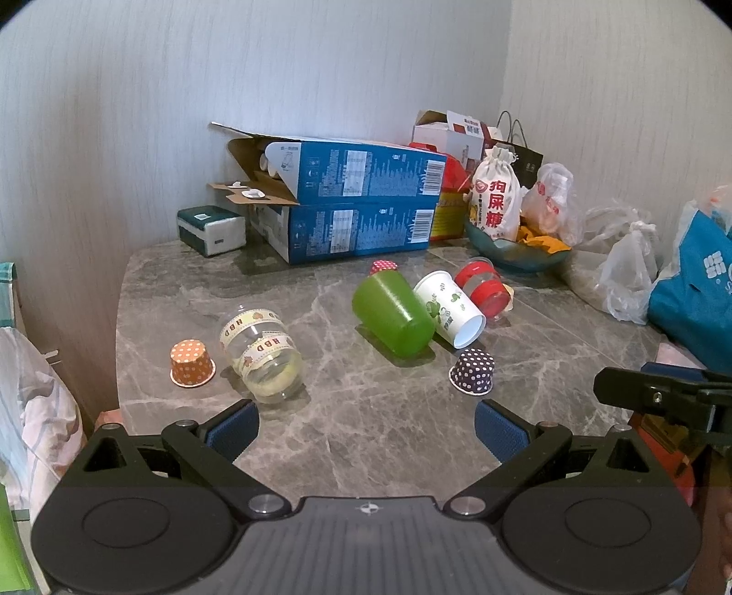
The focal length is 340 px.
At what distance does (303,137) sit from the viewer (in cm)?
62.0

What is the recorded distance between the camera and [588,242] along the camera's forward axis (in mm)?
616

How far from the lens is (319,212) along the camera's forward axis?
52.8cm

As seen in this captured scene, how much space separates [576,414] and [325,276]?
409mm

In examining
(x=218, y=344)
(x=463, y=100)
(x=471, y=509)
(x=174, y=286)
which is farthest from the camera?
(x=463, y=100)

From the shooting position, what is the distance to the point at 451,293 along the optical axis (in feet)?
1.295

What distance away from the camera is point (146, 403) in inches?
10.58

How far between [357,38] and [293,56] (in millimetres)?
176

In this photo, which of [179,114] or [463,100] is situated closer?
[179,114]

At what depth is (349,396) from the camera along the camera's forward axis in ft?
1.050

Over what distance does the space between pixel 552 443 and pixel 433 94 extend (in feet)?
3.319

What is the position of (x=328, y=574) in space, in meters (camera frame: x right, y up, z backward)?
(-0.006, -0.038, -0.042)

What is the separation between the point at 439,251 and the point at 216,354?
51.9 centimetres

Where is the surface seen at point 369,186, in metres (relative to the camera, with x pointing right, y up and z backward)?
(0.007, 0.235, -0.547)

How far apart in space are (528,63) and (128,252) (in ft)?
4.264

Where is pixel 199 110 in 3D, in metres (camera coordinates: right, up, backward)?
(-0.328, 0.426, -0.520)

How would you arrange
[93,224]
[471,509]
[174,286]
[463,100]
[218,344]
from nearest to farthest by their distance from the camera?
[471,509]
[218,344]
[174,286]
[93,224]
[463,100]

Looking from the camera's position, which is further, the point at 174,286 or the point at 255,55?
the point at 255,55

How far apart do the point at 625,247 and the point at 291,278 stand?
0.683 m

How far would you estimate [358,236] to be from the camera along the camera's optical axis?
0.595 meters

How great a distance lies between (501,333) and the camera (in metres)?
0.446

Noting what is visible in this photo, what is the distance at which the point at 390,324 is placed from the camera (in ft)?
1.174

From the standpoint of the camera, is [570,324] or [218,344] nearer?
[218,344]
